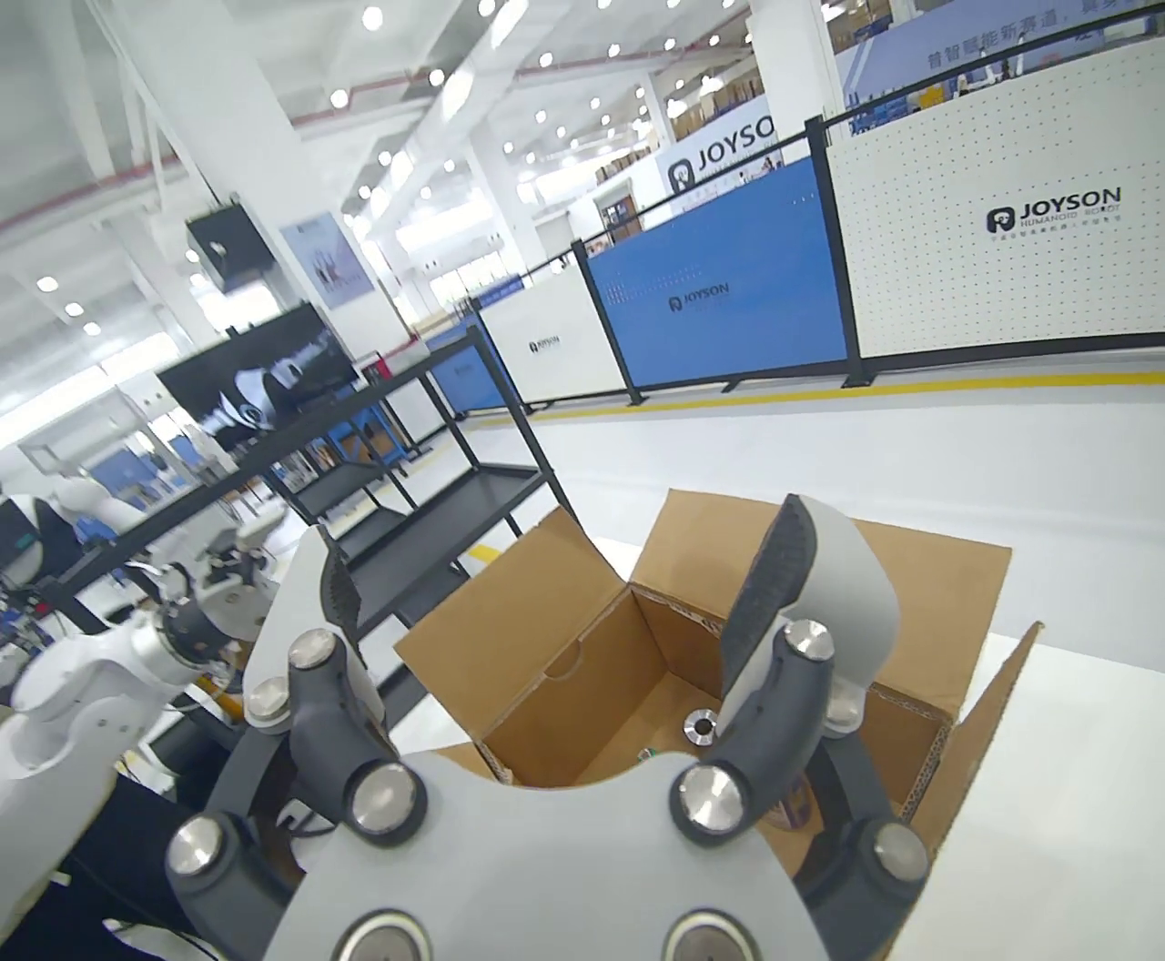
Query: Please work out how wide the blue panels at column 719, row 280 is. Report lengths in m.
Result: 1.00 m
